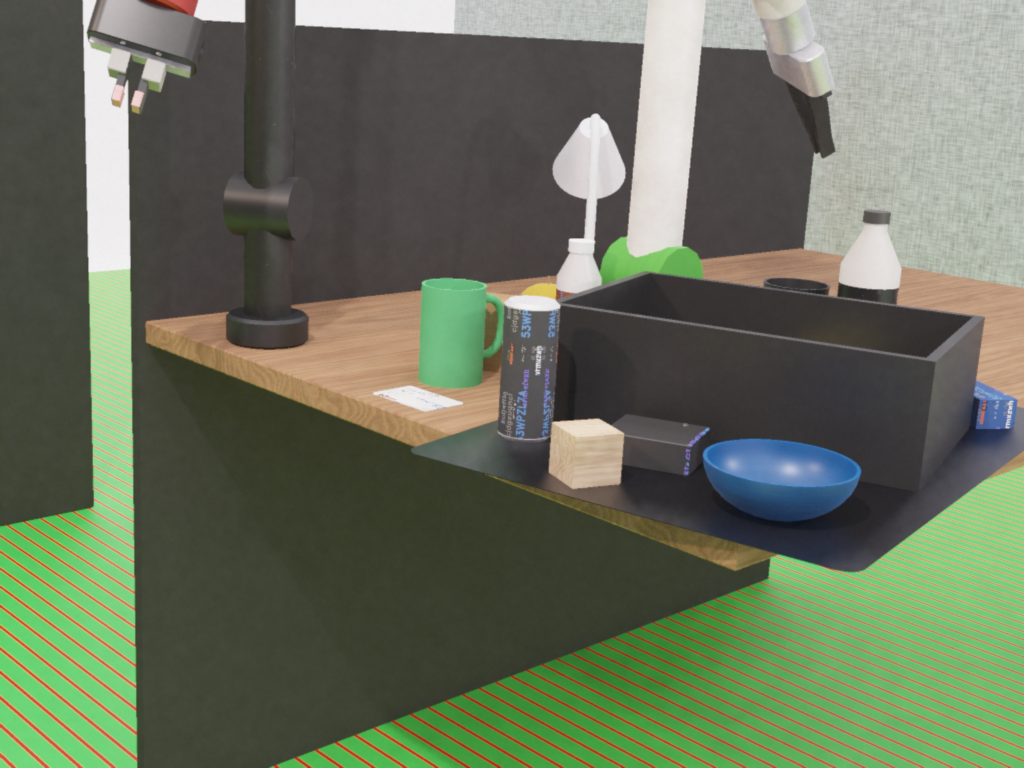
[request] From the camera, how far is pixel (674,565) (meters)?
[reply] Measured from the camera, pixel (674,565) is 2.65m away.
[request] In terms of distance from the camera, does the box at (662,444) exceed the mug at (455,332)? Reply YES or NO.
[reply] NO
[request] Figure out the depth difference between pixel (242,210) and the closer bowl at (780,470)
In meters, please.
[reply] Subtracting the depth of the bowl at (780,470) from that of pixel (242,210) gives 0.39m.
[request] Who is nearer to the camera, the card at (418,398) or pixel (879,353)?
[reply] Of pixel (879,353) and the card at (418,398), the one nearer the lens is pixel (879,353).
[request] Distance, the bowl at (780,470) to the mug at (455,332) (meters)?
[reply] The 3D distance between the bowl at (780,470) and the mug at (455,332) comes to 0.43m.
[request] How far off is pixel (735,414) from whoever took this picture (meters)?
[reply] Along the camera's viewing axis, pixel (735,414) is 1.30m out.
